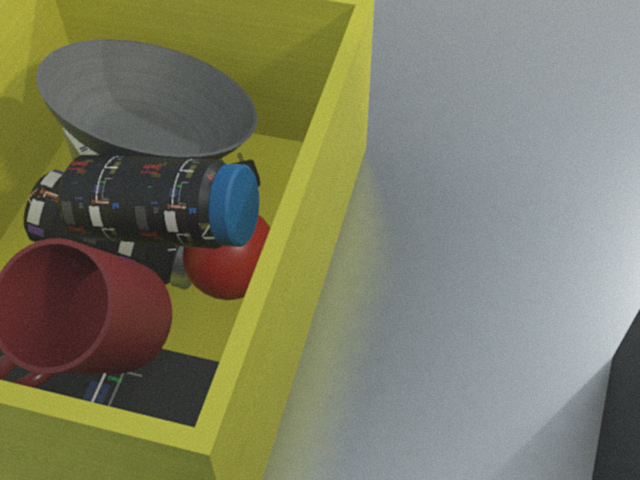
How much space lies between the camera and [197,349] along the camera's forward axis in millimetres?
641

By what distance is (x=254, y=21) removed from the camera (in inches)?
26.87

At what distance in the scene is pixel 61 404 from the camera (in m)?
0.429

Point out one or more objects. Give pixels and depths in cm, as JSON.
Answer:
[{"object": "jar", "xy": [159, 200], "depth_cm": 53.3}]

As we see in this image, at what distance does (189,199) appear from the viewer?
0.527 metres

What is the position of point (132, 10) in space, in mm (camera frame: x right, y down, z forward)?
(-165, -202, 707)

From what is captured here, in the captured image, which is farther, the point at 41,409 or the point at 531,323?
the point at 531,323

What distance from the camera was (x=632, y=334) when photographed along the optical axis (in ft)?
1.903

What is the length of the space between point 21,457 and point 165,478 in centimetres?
10.4

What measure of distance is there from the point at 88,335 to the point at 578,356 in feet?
1.231

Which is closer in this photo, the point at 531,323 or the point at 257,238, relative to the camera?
the point at 257,238

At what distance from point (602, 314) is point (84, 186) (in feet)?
1.382

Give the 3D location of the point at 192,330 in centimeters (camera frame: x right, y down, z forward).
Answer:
(-10.3, 7.3, 65.1)

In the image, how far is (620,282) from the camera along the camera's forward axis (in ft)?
2.237

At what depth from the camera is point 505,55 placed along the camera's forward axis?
0.865m

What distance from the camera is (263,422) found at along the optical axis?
1.769 feet

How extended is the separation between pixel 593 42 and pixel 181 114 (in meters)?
0.468

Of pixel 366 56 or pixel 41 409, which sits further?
pixel 366 56
